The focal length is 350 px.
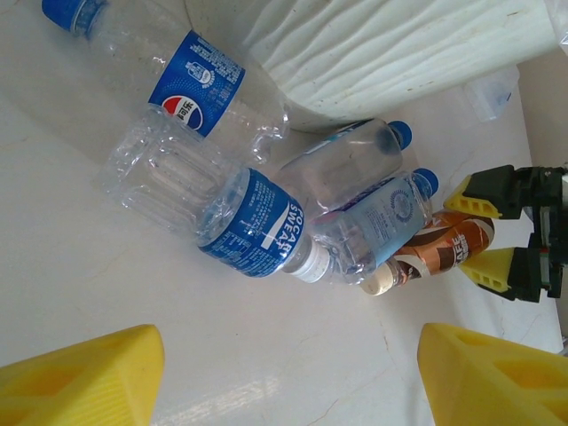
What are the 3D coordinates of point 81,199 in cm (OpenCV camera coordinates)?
(-12.5, -0.8, 21.3)

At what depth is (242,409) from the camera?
0.832ft

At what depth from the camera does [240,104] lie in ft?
0.726

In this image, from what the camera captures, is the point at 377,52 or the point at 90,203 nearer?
the point at 377,52

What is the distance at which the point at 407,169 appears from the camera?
15.85 inches

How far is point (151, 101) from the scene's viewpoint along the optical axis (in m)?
0.212

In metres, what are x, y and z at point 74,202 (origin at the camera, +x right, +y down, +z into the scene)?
(-0.128, -0.006, 0.211)

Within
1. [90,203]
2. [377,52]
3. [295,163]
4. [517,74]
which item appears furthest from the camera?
[517,74]

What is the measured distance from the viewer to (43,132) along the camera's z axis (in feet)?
0.677

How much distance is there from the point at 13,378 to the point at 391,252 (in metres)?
0.261

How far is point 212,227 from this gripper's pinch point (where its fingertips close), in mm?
124

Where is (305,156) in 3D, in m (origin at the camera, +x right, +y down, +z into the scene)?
(0.016, -0.042, 0.264)

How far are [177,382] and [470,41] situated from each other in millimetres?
264

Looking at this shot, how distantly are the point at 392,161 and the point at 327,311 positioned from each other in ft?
0.473

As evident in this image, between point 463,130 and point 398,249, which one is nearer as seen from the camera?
point 398,249

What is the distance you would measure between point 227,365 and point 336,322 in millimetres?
108

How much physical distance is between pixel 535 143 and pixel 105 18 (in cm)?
72.6

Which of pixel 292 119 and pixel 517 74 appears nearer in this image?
pixel 292 119

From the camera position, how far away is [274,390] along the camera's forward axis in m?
0.270

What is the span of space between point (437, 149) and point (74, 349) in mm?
452

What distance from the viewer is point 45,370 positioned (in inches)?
2.79

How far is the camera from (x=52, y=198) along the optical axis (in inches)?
8.06

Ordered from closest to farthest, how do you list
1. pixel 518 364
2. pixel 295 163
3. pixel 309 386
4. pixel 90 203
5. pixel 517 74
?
1. pixel 518 364
2. pixel 90 203
3. pixel 295 163
4. pixel 309 386
5. pixel 517 74

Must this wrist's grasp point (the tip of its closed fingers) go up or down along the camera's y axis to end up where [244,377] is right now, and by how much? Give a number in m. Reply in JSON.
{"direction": "down", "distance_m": 0.088}

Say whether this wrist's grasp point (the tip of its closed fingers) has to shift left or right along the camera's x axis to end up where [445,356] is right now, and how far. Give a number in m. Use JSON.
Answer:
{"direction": "right", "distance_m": 0.035}

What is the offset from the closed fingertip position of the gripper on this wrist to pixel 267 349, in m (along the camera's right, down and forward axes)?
(-0.015, 0.072, 0.178)

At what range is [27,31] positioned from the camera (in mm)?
209
